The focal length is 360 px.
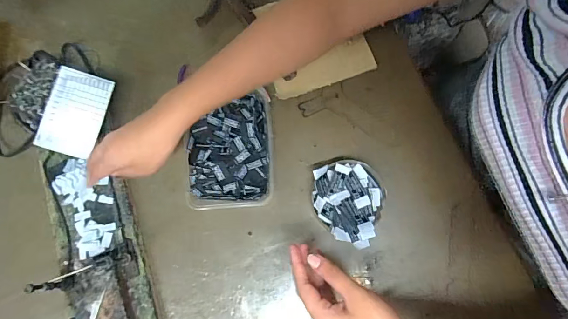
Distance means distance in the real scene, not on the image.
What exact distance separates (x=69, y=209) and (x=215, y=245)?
0.209 metres

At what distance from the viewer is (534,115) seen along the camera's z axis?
23.6 centimetres

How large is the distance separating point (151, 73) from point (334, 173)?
0.327 metres

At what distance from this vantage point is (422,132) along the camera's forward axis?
0.544 m

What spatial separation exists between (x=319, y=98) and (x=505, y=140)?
31.3 centimetres

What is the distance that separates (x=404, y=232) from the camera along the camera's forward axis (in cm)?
50.7

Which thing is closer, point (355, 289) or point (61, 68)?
point (355, 289)

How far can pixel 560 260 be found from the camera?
252mm

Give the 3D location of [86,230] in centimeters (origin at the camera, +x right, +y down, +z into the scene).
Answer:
(-26.8, 9.7, 49.9)

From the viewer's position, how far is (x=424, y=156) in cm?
53.8

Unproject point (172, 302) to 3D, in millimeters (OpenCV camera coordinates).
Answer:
(-151, 193, 499)

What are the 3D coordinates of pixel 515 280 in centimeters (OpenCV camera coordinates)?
(31.5, 16.5, 49.5)

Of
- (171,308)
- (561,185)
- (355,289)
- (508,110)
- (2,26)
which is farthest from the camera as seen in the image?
(2,26)

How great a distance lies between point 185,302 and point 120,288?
85 mm

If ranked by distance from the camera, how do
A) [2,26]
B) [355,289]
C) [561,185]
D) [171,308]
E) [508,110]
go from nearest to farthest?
[561,185]
[508,110]
[355,289]
[171,308]
[2,26]

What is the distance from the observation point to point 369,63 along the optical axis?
1.831 ft

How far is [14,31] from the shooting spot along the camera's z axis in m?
0.562

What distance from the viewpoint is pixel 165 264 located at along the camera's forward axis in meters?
0.502

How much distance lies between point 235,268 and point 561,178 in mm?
389

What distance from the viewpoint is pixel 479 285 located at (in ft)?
1.611

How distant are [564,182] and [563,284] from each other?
0.269ft

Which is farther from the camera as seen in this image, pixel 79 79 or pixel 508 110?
pixel 79 79

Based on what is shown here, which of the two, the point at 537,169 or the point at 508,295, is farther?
the point at 508,295
